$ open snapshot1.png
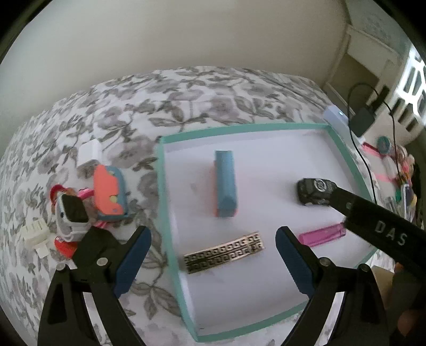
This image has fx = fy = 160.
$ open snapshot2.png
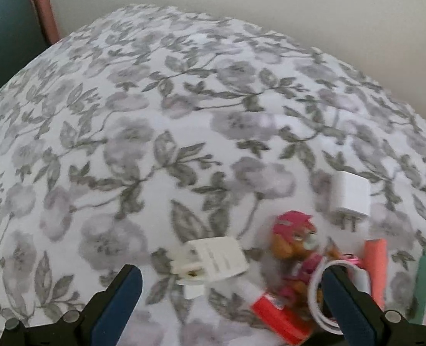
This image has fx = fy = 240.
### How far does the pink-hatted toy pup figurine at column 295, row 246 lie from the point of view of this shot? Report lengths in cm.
17

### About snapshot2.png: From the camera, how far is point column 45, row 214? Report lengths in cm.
21

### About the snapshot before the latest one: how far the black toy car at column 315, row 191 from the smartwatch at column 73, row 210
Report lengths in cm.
27

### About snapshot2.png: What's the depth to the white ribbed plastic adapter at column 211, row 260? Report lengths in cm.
15

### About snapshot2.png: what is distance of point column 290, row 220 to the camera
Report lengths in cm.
18

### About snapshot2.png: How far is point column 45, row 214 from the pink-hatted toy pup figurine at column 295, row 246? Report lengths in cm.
26

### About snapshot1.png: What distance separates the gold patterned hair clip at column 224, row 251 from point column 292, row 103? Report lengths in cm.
33

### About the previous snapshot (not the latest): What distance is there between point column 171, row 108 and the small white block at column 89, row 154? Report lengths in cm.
16

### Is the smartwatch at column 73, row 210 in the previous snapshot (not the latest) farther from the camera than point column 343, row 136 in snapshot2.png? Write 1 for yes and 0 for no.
0

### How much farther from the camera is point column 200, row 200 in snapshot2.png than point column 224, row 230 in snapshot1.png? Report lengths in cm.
5

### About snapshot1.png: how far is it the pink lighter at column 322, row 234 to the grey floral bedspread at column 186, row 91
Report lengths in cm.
34

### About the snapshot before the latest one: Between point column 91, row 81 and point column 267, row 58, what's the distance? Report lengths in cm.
56

